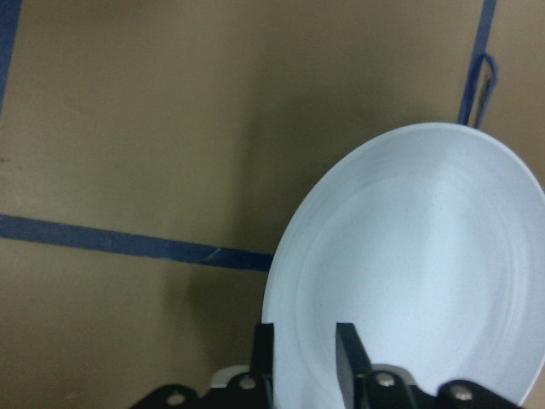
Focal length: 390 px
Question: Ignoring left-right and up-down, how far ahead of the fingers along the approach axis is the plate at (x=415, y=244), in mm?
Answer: 76

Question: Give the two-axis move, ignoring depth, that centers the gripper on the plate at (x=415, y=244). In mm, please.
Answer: 69 to the right; 26 up

